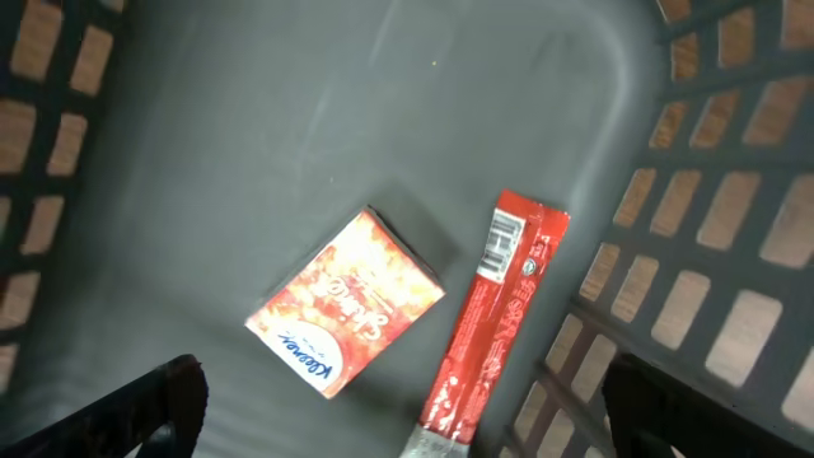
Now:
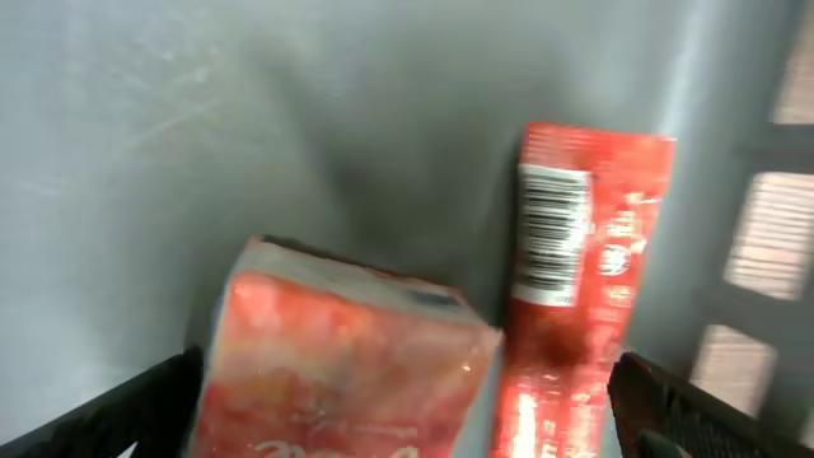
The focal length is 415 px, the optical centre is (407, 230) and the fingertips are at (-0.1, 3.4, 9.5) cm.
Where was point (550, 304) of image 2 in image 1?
[490, 278]
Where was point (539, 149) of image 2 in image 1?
[504, 205]
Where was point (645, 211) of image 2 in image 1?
[549, 247]
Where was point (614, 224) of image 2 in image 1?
[531, 249]
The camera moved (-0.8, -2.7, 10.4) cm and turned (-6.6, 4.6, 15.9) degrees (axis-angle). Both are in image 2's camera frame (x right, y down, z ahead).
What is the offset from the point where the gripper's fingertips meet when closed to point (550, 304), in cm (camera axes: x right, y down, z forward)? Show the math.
In image 1: (490, 278)
Lens distortion: small
With the camera's turn undone = (490, 278) rotated by (6.6, -4.6, -15.9) degrees = (459, 211)
Parallax in y = 211 − 304 = -93 px
Pixels from centre = 211 − 230 = -19 px
Depth = (focal length × move down − pixels from centre × move ahead) / parallax = (415 × (-2.7) − (-19) × 10.4) / (-93) = (-1120.5 − (-197.6)) / (-93) = -922.9 / (-93) = 9.9 cm
Right of the camera = (x − centre x) × depth / focal length = (550 − 407) × 9.9 / 415 = 3.4 cm
Down from the camera = (y − centre y) × depth / focal length = (304 − 230) × 9.9 / 415 = 1.8 cm
Offset = (right, down, depth) − fingertips = (3.4, 1.8, 9.9) − (-0.1, 3.4, 9.5) = (3.5, -1.6, 0.4) cm
If I closed now, would that point be between the fingertips? maybe
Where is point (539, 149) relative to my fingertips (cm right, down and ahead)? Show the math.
In image 1: (504, 205)
Lens distortion: small
With the camera's turn undone = (504, 205) rotated by (6.6, -4.6, -15.9) degrees = (454, 137)
Parallax in x = 454 − 539 = -85 px
Pixels from centre = 454 − 407 = 47 px
Depth = (focal length × move right − pixels from centre × move ahead) / parallax = (415 × (-0.8) − 47 × 10.4) / (-85) = (-332 − 488.8) / (-85) = -820.8 / (-85) = 9.7 cm
Right of the camera = (x − centre x) × depth / focal length = (539 − 407) × 9.7 / 415 = 3.1 cm
Down from the camera = (y − centre y) × depth / focal length = (149 − 230) × 9.7 / 415 = -1.9 cm
Offset = (right, down, depth) − fingertips = (3.1, -1.9, 9.7) − (-0.1, 3.4, 9.5) = (3.2, -5.3, 0.2) cm
If I closed now, would that point be between the fingertips? no
